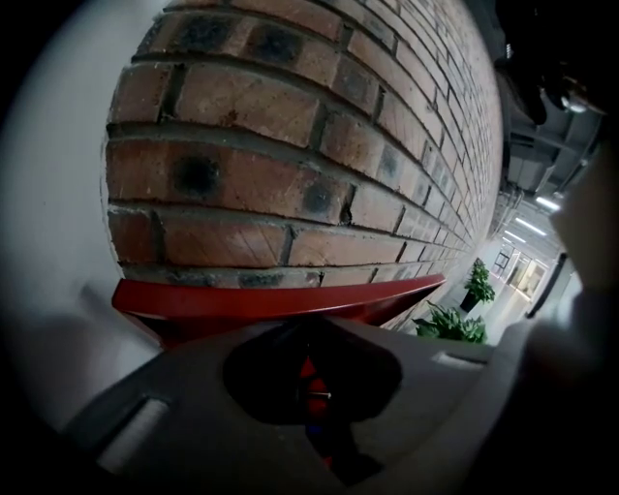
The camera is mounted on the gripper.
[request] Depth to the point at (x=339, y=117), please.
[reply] About 10.9 centimetres
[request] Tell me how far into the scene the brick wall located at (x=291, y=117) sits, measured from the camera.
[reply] About 9.5 centimetres
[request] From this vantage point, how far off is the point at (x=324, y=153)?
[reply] About 12.2 centimetres
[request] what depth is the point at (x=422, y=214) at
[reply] About 25.1 centimetres
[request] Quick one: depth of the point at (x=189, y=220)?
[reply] About 10.1 centimetres
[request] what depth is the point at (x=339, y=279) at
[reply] About 22.3 centimetres
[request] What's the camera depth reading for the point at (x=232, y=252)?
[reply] About 13.1 centimetres
